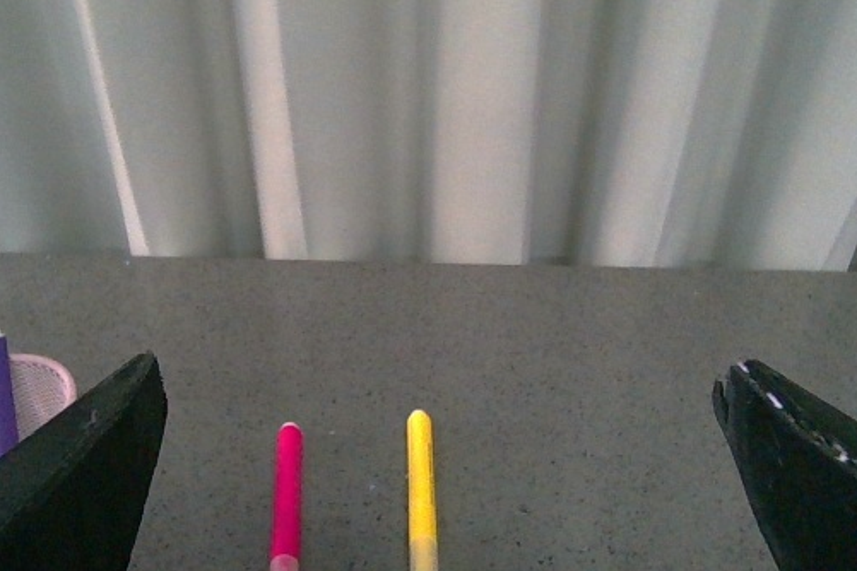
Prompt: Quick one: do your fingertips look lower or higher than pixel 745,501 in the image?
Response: higher

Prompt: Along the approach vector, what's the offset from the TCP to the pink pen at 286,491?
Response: 19.9 centimeters

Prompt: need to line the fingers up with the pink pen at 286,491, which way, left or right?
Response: left

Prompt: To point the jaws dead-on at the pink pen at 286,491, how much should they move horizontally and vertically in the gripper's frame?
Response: left: 6.3 centimeters / down: 27.6 centimeters

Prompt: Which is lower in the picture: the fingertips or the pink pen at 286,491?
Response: the pink pen at 286,491

